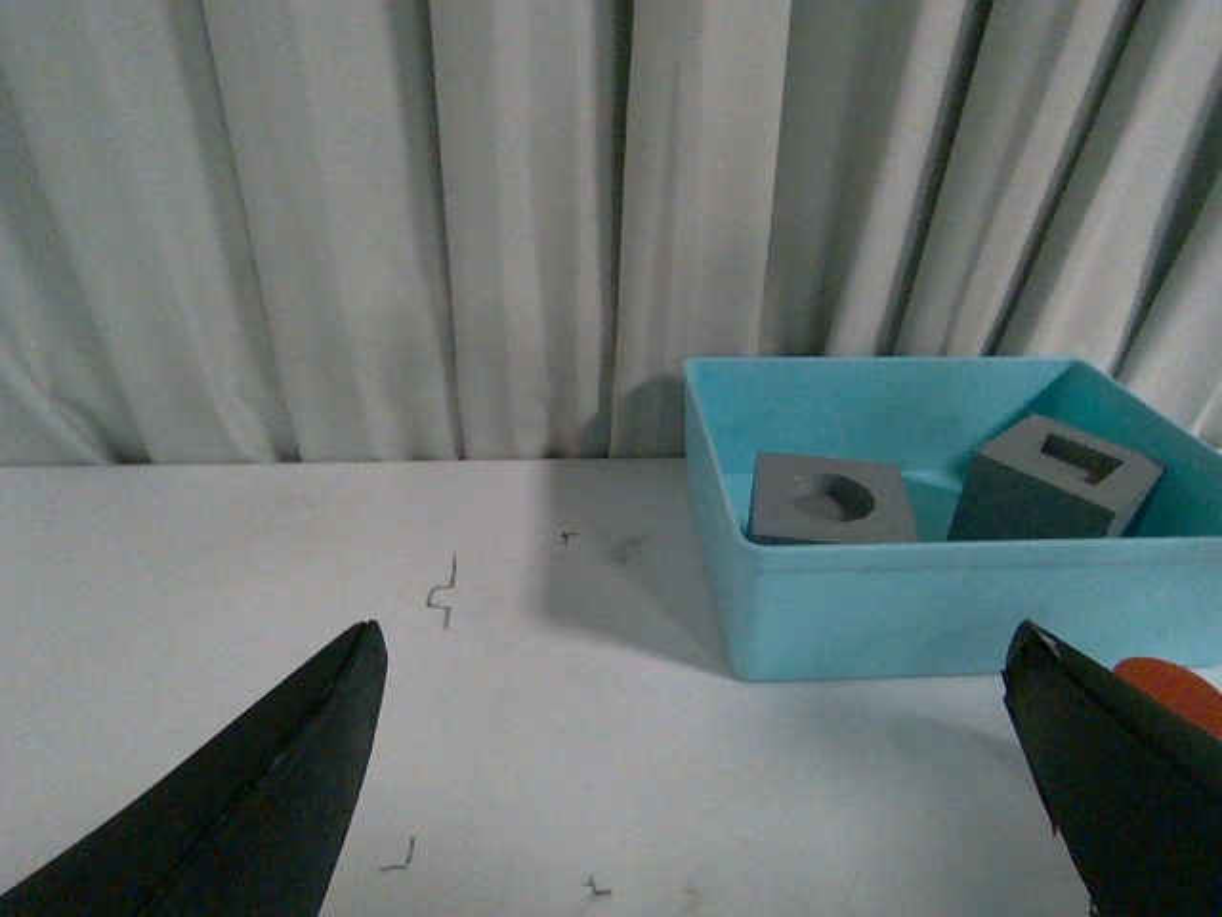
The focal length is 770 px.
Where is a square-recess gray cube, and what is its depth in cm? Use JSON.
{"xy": [1054, 474], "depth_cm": 47.4}
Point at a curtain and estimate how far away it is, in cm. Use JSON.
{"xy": [382, 230], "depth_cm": 51.5}
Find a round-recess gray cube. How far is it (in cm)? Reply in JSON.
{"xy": [831, 503], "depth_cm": 46.5}
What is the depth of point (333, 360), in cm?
56.6
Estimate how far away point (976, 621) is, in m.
0.407
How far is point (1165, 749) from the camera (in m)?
0.075
